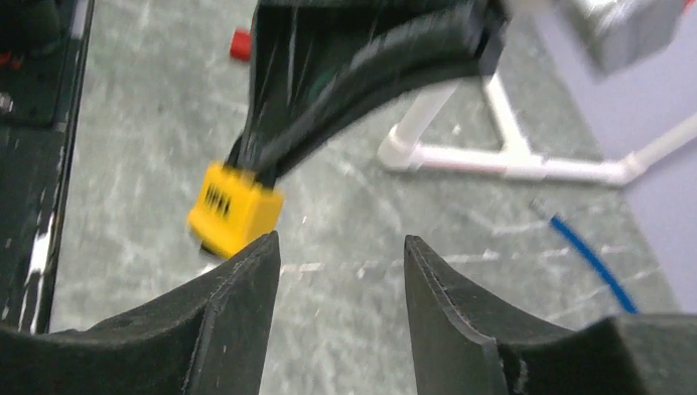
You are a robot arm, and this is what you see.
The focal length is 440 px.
<question>Check: the lock at (x=234, y=209) nearer than 0.1 m to camera?</question>
<answer>No</answer>
<question>depth of the spot at pixel (x=168, y=178)</question>
<answer>0.409 m</answer>
<question>Can you tell how far the spot at pixel (x=535, y=257) is from the camera?</question>
<answer>0.523 m</answer>
<question>For this image, determine the depth of the spot at pixel (x=82, y=148).</question>
<answer>0.395 m</answer>
<question>depth of the spot at pixel (x=344, y=138) relative to the spot at pixel (x=248, y=164), how much more</question>
<answer>0.299 m</answer>
<question>Could you tell me how far apart the lock at (x=234, y=209) and the spot at pixel (x=168, y=178) really are?</question>
<answer>0.232 m</answer>
<question>Under 0.2 m from the camera, the spot at pixel (x=133, y=112)?</question>
<answer>No</answer>
